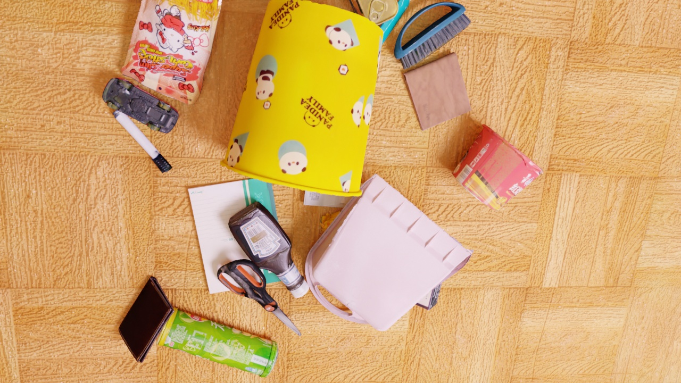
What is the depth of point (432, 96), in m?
0.878
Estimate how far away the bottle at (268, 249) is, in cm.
89.7
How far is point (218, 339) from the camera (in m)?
0.887
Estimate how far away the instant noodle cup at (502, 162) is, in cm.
88.8
